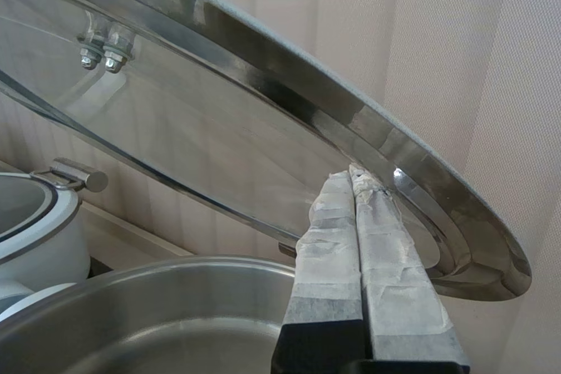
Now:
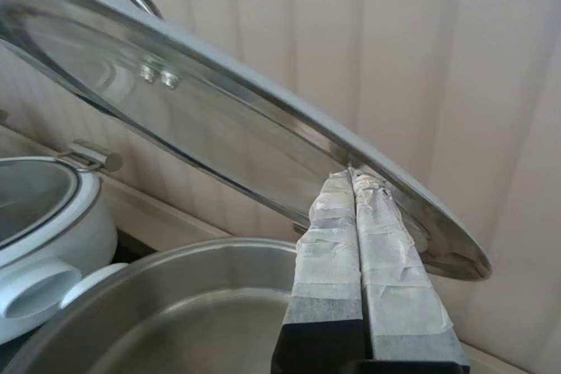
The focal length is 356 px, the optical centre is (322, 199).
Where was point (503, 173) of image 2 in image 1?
[540, 184]
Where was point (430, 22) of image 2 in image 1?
[460, 20]
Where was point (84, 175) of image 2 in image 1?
[61, 192]
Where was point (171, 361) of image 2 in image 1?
out of view
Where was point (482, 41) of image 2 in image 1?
[518, 38]
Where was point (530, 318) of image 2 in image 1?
out of view
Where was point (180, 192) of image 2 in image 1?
[167, 218]
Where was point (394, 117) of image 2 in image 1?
[416, 124]
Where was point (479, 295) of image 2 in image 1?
[510, 332]
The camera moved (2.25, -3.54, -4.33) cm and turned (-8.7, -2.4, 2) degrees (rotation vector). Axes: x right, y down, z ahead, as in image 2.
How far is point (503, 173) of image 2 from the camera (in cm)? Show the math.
Same point in image 1: (540, 184)
Lens distortion: small
With the camera's turn undone = (540, 184) rotated by (8.7, 2.4, -2) degrees = (564, 120)
Parallax in x = 564 - 503 = 61 px
Pixels from centre = 564 - 322 = 242 px
Depth = (focal length * move right - pixels from centre * move ahead) / parallax = (356 * 2.25 - 242 * (-4.33)) / 61 = (801 - (-1047.86)) / 61 = 1848.86 / 61 = 30.3 cm
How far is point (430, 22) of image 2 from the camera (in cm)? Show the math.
Same point in image 1: (460, 20)
Lens distortion: small
With the camera's turn undone = (460, 20) rotated by (8.7, 2.4, -2) degrees = (484, -64)
Parallax in y = -64 - 22 = -86 px
Pixels from centre = -64 - 199 = -263 px
Depth = (focal length * move down - pixels from centre * move ahead) / parallax = (356 * (-3.54) - (-263) * (-4.33)) / (-86) = (-1260.24 - 1138.79) / (-86) = -2399.03 / (-86) = 27.9 cm
